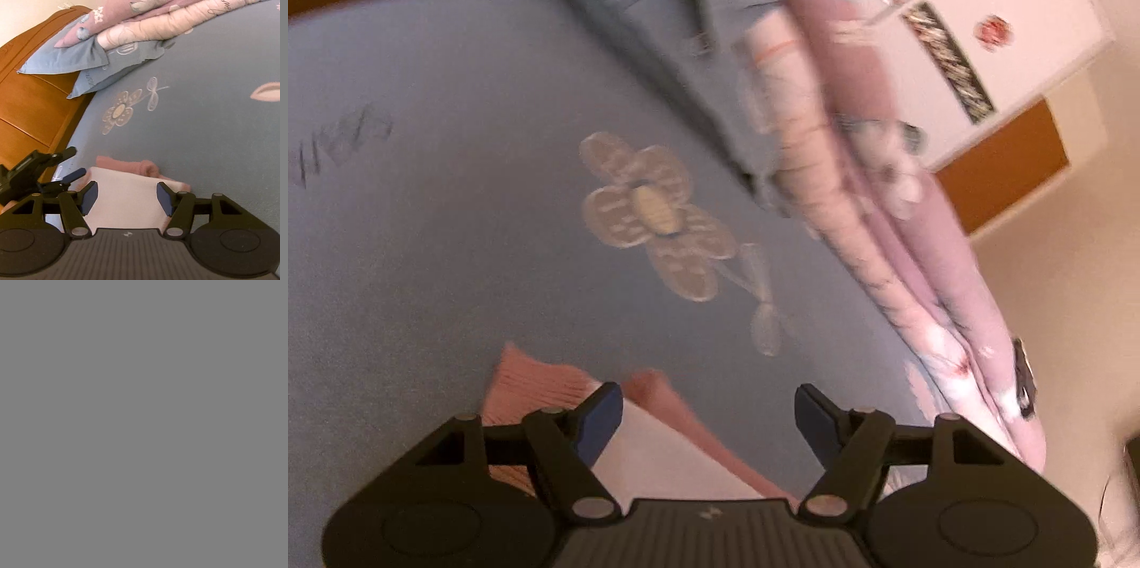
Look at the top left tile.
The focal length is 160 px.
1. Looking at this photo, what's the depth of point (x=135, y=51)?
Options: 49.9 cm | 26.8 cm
49.9 cm
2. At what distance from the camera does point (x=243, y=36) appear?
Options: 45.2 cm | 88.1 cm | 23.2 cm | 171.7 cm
23.2 cm
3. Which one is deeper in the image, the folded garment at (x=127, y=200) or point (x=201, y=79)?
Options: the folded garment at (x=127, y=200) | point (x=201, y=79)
point (x=201, y=79)
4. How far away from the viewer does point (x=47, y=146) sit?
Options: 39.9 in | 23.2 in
23.2 in
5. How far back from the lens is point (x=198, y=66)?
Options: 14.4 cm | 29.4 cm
29.4 cm
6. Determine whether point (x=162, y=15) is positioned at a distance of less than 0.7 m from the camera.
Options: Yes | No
Yes
